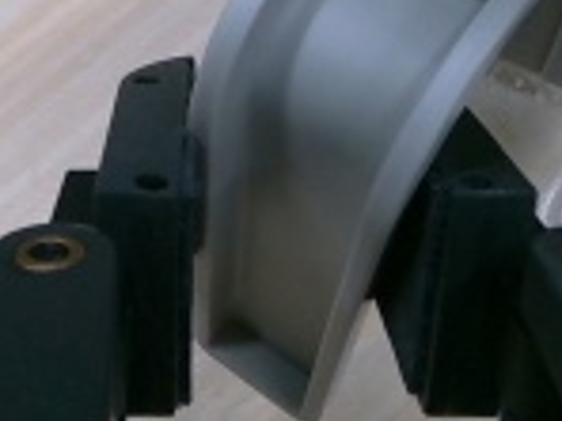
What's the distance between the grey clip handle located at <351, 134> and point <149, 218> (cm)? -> 2.2
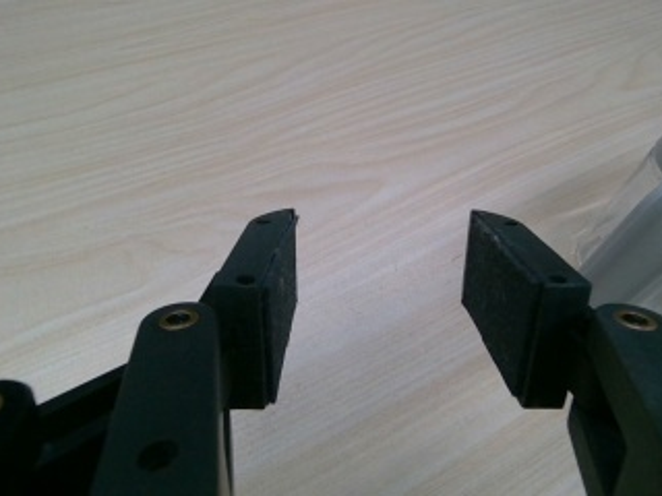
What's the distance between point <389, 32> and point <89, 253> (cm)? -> 25.9
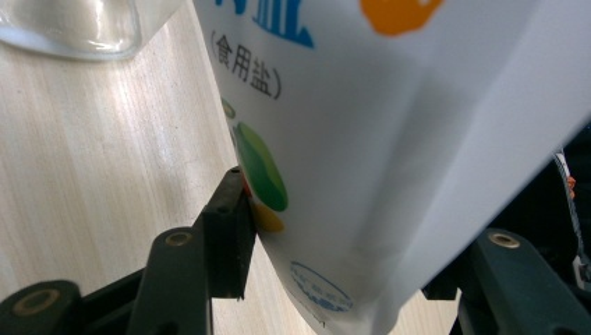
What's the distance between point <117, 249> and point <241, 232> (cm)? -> 10.6
